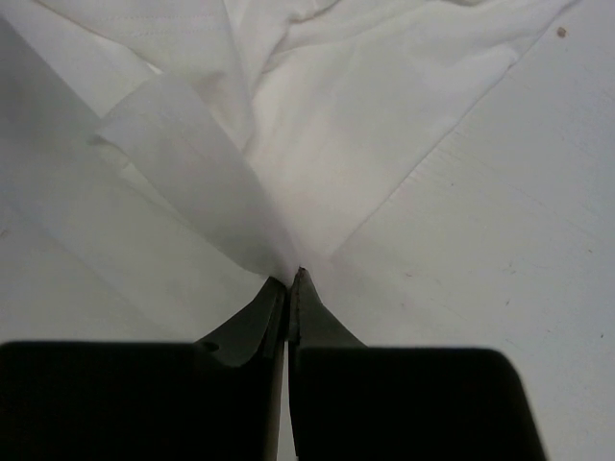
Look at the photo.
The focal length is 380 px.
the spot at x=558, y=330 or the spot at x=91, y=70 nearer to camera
The spot at x=91, y=70.
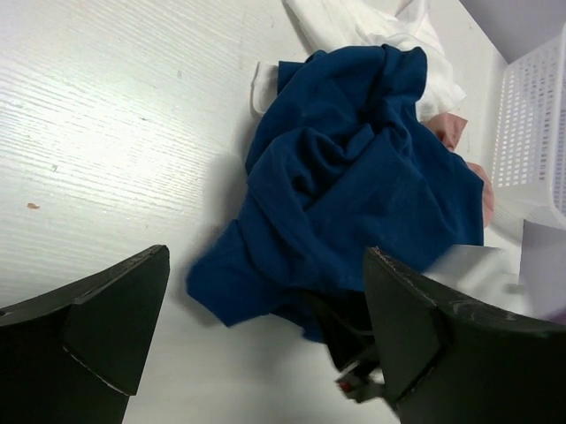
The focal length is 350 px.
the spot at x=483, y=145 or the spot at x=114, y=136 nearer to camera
The spot at x=114, y=136.
